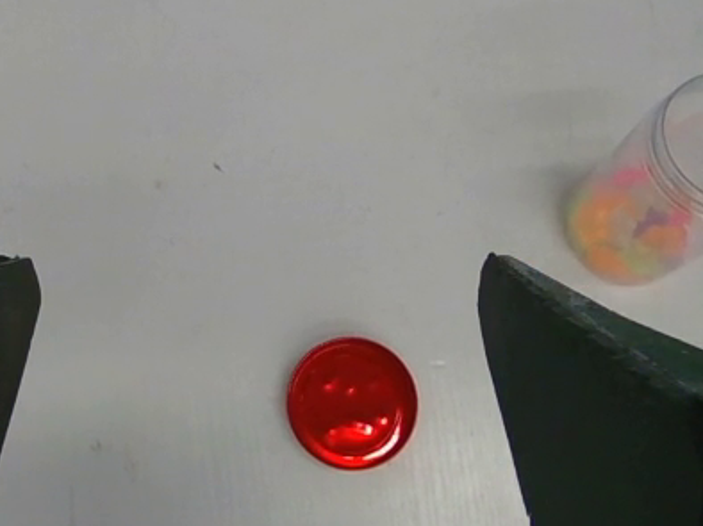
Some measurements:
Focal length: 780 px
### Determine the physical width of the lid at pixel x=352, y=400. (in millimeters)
65mm

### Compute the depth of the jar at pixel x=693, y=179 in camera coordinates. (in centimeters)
30.5cm

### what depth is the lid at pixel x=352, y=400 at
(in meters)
0.383m

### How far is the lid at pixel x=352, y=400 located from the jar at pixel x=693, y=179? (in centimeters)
18.4cm

